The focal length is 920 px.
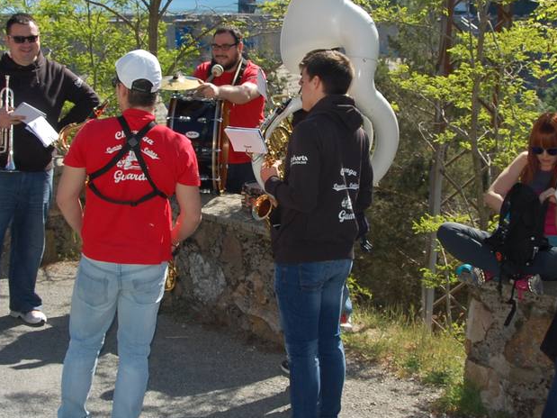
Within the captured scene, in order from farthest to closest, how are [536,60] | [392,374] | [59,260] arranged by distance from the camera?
[536,60] > [59,260] > [392,374]

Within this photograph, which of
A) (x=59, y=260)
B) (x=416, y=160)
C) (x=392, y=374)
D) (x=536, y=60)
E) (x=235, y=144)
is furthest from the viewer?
(x=416, y=160)

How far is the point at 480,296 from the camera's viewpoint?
478cm

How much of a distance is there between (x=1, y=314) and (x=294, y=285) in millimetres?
2874

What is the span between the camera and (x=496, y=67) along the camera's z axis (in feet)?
37.4

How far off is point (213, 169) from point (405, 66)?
482 inches

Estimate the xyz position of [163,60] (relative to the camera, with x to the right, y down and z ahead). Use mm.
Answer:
(-1384, -1781, 10945)

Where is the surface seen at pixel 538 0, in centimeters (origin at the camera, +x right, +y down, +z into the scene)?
(211, -169, 737)

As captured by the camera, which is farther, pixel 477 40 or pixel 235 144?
pixel 477 40

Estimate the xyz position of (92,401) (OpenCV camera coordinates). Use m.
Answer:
(-1.02, 1.04, 5.05)

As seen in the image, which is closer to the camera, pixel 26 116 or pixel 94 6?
pixel 26 116

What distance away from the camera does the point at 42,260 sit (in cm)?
757

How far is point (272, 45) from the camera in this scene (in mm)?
15569

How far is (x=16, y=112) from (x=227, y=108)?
55.8 inches

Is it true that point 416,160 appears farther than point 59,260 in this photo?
Yes

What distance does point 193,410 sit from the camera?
16.3 ft

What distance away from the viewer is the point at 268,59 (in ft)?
59.8

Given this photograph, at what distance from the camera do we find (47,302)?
665 cm

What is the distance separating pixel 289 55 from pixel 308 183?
136 centimetres

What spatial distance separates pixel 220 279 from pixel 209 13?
519 cm

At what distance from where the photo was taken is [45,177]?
6.18 metres

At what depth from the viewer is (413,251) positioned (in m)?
22.7

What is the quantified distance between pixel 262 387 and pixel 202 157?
1726 millimetres
